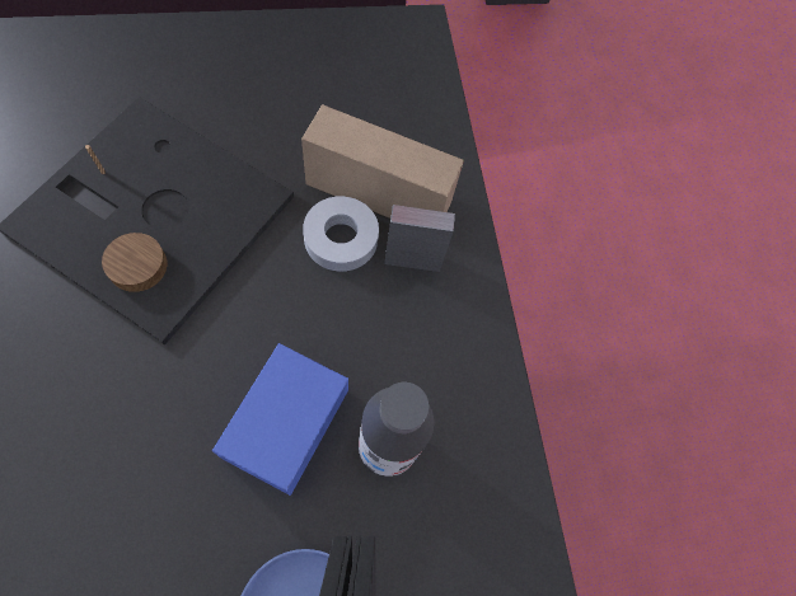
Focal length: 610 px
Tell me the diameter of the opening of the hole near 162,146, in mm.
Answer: 16
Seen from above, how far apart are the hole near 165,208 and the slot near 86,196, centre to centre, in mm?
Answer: 75
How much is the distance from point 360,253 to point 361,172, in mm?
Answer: 74
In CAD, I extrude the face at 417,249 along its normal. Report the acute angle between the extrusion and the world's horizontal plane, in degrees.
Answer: 0
